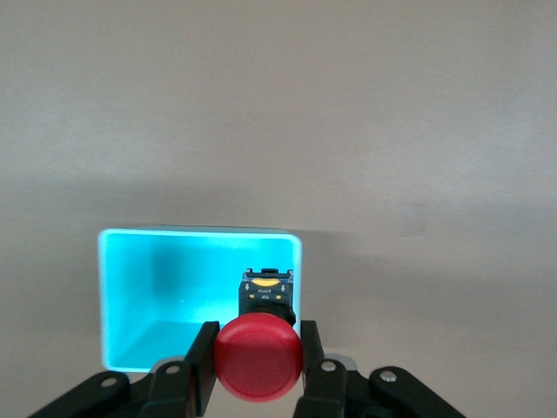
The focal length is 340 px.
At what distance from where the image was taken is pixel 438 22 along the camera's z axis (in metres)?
0.283

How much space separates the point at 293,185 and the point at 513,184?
195 mm

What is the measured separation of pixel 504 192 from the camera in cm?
29.9

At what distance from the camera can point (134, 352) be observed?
0.272 meters

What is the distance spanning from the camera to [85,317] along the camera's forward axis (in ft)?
1.053

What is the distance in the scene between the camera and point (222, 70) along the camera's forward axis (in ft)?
0.959

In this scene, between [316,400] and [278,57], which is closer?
[316,400]

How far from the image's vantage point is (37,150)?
30.4 cm

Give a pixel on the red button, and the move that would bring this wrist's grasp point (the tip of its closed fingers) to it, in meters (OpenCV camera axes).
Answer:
(259, 361), offset (0.001, 0.000, -0.023)

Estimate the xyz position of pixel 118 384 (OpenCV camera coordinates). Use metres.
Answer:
(-0.052, 0.054, 0.106)

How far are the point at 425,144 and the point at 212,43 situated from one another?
205mm

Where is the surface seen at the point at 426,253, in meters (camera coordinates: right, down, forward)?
(0.132, 0.037, 0.306)

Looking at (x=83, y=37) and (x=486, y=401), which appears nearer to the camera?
(x=83, y=37)

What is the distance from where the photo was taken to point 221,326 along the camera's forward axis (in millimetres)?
318

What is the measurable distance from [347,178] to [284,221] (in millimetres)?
68

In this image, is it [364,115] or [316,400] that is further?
[364,115]

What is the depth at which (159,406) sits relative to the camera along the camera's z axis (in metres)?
0.090

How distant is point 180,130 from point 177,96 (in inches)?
1.16
